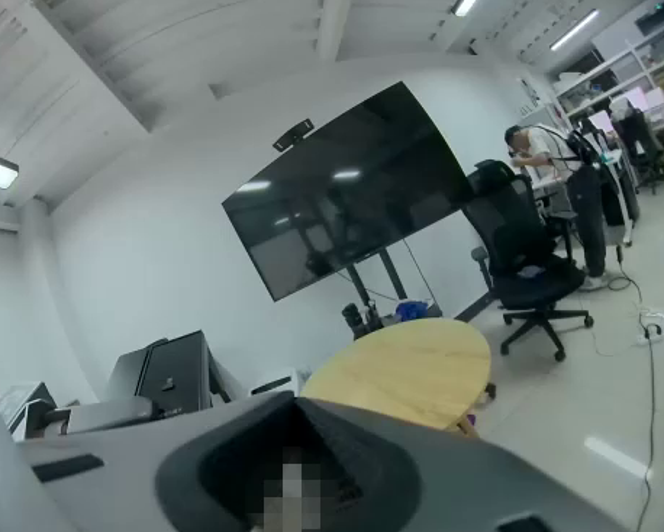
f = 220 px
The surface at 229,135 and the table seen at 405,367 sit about 1759 mm from each other.
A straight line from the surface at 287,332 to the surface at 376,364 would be 906 mm long.
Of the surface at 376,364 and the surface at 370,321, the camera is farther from the surface at 370,321.
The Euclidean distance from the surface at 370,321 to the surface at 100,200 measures 2137 mm.
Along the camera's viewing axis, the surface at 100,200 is 1110 mm out.
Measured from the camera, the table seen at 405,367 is 552 mm away.
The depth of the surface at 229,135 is 1378 mm.
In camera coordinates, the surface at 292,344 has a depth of 1412 mm.
